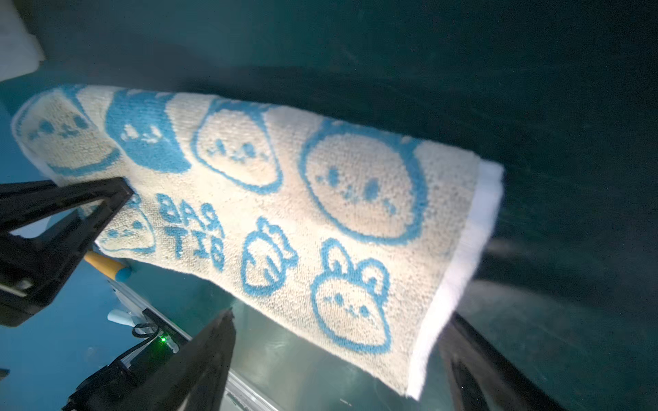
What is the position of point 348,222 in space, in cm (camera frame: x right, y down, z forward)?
(0.7, 1.1, 9.5)

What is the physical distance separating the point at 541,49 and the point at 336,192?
0.234 feet

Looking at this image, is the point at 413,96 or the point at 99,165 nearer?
the point at 413,96

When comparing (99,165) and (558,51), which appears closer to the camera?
(558,51)

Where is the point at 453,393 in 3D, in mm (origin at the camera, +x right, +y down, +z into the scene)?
(45, 69, 84)

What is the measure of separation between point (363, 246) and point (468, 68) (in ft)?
0.223

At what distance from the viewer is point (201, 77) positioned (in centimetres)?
12.7

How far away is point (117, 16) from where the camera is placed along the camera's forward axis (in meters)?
0.141

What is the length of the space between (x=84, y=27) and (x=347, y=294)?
24.7cm

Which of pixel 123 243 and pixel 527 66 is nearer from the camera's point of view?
pixel 527 66

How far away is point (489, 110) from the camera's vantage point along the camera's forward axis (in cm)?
7.2

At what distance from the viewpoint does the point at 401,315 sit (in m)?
0.098

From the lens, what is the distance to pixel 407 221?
81 millimetres

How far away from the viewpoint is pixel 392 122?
0.287ft

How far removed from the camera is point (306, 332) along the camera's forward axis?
129 mm

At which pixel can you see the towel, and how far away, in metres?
(284, 213), 0.115 metres

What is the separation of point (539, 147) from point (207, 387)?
0.430ft

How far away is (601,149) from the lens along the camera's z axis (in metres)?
0.063
